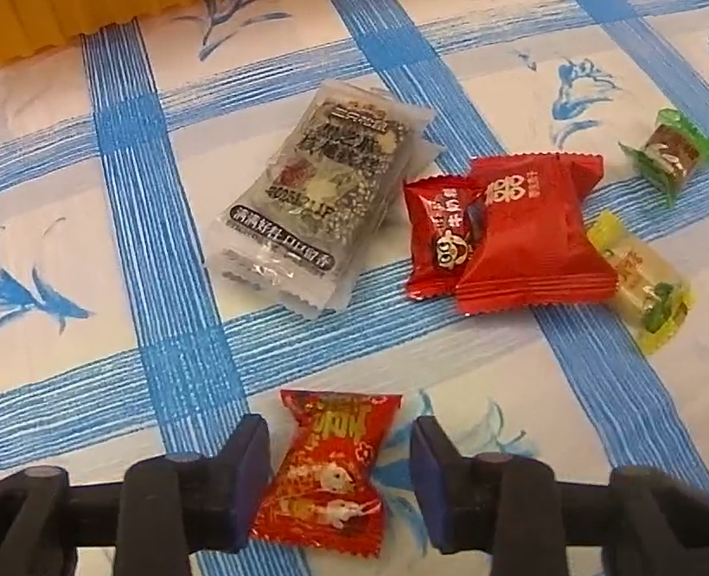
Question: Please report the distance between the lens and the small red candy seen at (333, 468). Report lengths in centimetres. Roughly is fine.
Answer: 15 cm

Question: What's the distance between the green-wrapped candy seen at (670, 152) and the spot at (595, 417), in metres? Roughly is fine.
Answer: 0.10 m

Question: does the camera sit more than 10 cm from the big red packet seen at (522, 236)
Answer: yes

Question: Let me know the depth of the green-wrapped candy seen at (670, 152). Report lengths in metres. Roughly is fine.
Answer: 0.21 m

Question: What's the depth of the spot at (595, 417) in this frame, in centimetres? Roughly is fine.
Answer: 18 cm

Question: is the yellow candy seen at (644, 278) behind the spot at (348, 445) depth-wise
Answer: yes

